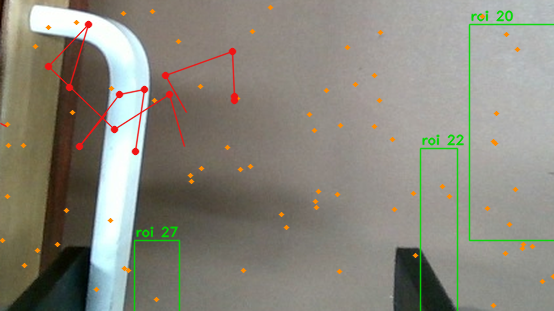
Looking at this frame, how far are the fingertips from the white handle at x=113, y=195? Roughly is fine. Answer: 53 mm
